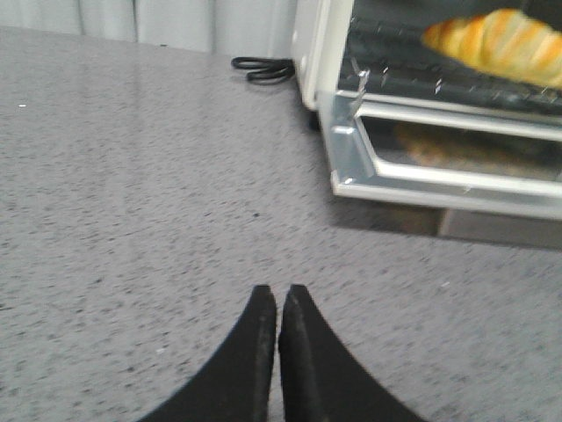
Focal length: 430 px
Prompt: Estimate depth: the spot at (3, 115). Give it in inches. Reply in plain English.
Response: The spot at (3, 115) sits about 14.1 in away.

Prompt: How far apart, point to point, are the spot at (320, 262) and the spot at (412, 257) (inches)? Reply in plain English.
Response: Around 2.3 in, point to point.

Prompt: Identify the one closer to the camera: the spot at (290, 157) or the spot at (336, 301). Reply in plain English.
Response: The spot at (336, 301) is nearer.

Prompt: Depth estimate for the spot at (547, 288), please. Give it in inches. Reply in plain English.
Response: Looks like 9.9 in.

Prompt: depth of the spot at (320, 262)
Give it in inches. Reply in plain English.
Response: It's about 9.6 in away.

Prompt: What's the distance between the spot at (290, 157) and the spot at (3, 115) (inches)? Reply in plain English.
Response: They're about 9.4 in apart.

Prompt: Is the spot at (412, 257) more than 16 in from where the picture was taken?
Response: Nope

